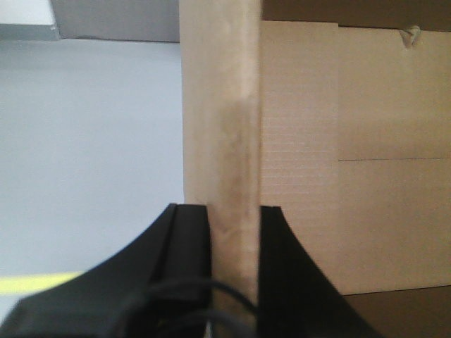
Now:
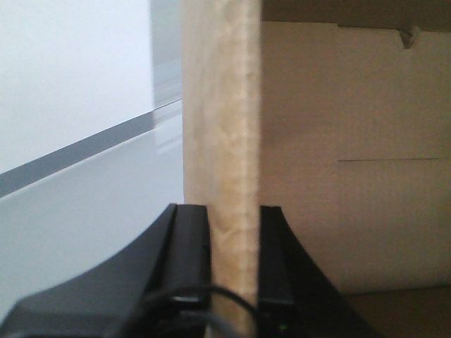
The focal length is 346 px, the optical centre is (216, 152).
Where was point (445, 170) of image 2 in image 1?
[442, 170]
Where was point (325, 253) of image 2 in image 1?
[323, 253]
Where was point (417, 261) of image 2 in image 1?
[414, 260]
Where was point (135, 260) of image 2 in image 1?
on the gripper
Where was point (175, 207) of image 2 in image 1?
on the gripper
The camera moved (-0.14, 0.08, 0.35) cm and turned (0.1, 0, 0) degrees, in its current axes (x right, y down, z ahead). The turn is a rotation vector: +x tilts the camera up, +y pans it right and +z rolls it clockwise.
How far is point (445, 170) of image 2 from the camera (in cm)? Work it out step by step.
Same point in image 1: (442, 170)
Lens distortion: small
Without the rotation = (442, 170) rotated by (-0.1, 0, 0) degrees = (442, 171)
Shift in x = 442 - 445 = -3 px, too small to triangulate
Depth by eye ≈ 35.4 cm
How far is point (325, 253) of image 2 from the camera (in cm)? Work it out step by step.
Same point in image 1: (323, 253)
Lens distortion: small
Without the rotation = (323, 253) rotated by (-0.1, 0, 0) degrees = (323, 254)
Shift in x = 323 - 325 = -2 px, too small to triangulate
Depth by eye ≈ 32.3 cm
